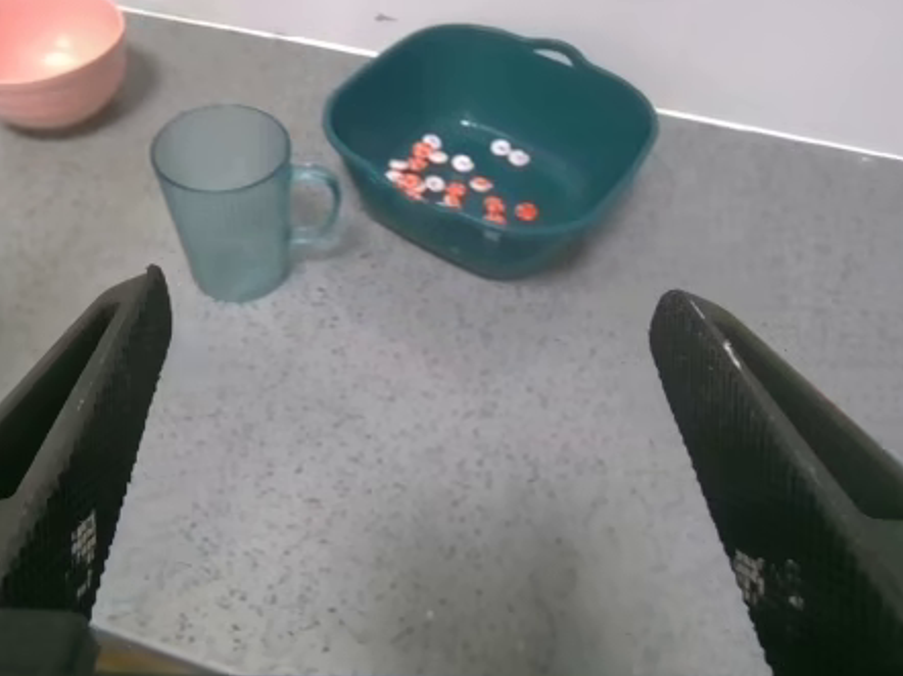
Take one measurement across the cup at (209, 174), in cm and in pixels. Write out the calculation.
Actual size ≈ 11.4 cm
Endpoints: (162, 127), (289, 254)
Size in pixels = √((289 - 162)² + (254 - 127)²) = 180 px
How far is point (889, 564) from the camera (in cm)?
7.0
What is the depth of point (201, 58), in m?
0.655
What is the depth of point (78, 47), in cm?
59.5
